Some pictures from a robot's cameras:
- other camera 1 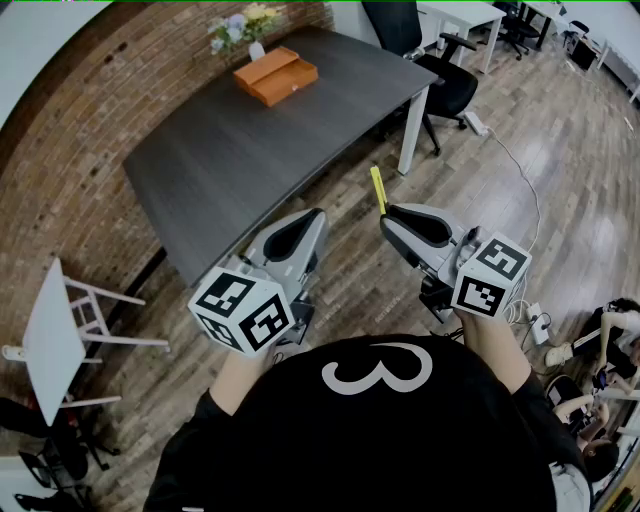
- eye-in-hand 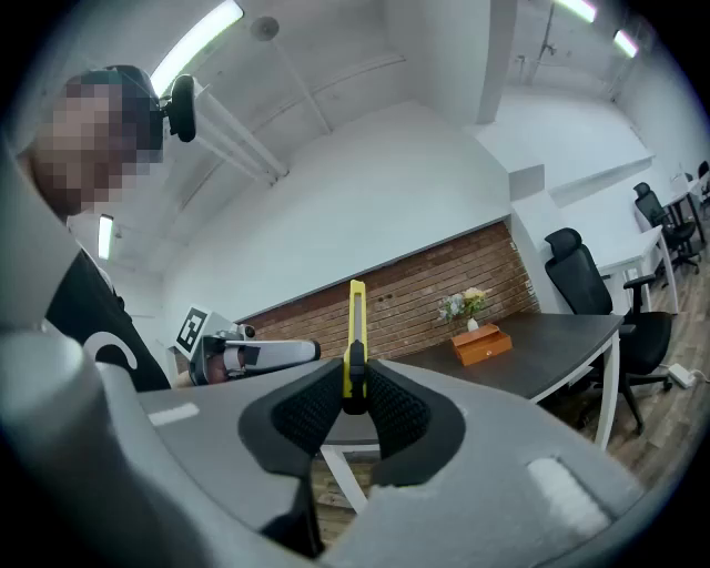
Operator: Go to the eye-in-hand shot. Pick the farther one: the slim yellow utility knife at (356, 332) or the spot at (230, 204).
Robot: spot at (230, 204)
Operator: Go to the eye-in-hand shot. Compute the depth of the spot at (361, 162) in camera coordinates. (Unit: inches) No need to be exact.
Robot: 51
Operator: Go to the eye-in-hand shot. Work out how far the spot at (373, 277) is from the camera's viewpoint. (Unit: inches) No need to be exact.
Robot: 50
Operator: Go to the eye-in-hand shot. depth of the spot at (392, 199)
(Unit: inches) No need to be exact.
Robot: 46
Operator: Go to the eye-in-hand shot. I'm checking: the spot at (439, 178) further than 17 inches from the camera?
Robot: yes
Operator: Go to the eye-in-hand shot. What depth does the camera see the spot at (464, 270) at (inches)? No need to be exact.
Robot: 42
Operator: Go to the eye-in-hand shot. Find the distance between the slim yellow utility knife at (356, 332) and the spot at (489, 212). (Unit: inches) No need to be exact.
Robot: 53
